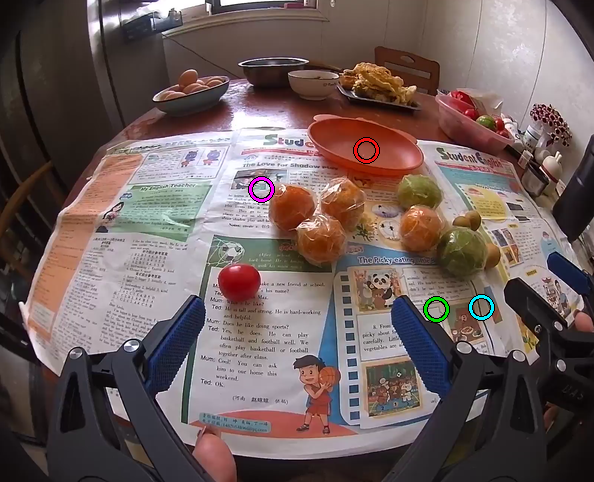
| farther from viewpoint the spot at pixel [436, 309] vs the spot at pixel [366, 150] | spot at pixel [366, 150] |
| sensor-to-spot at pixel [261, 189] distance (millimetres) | 240 |
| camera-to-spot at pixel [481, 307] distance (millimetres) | 157 |
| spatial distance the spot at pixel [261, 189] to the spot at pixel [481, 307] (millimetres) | 255 |
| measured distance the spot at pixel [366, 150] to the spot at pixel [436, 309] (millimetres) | 233 |
